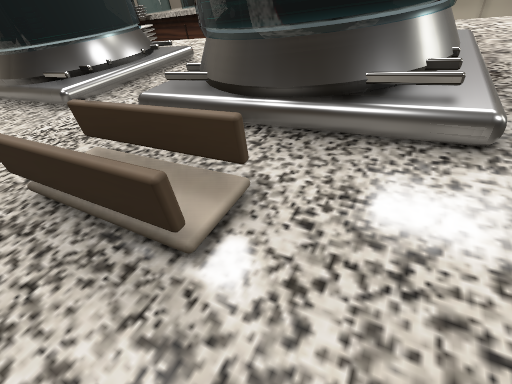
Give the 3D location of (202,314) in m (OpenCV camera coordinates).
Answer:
(-0.025, 0.057, 0.122)

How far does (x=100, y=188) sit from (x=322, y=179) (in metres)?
0.14

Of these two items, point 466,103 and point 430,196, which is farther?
point 466,103

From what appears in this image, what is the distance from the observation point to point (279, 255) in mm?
143

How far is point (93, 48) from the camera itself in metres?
0.49

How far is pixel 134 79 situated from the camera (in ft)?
1.73

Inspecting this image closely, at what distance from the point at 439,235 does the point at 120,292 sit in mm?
170

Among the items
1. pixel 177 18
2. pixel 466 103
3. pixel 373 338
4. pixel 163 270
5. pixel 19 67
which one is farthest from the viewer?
pixel 177 18

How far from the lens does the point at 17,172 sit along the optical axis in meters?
0.20

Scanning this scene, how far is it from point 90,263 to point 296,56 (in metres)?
0.23

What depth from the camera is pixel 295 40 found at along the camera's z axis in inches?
9.23

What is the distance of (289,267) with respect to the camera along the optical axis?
0.445 feet

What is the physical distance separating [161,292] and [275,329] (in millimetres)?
61

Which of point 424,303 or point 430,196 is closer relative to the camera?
point 424,303

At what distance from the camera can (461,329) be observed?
0.10m

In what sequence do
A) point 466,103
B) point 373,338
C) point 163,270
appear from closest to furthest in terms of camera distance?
point 373,338 < point 163,270 < point 466,103

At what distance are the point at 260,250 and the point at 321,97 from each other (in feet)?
0.54

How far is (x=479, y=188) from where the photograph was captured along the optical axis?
0.16 meters

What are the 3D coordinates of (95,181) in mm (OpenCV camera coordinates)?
(-84, -5, 137)

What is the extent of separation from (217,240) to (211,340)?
0.186 ft

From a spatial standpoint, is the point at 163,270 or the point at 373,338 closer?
the point at 373,338

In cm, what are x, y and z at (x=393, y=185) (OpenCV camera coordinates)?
(9.2, -0.4, 17.6)

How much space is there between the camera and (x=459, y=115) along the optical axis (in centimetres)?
19.0
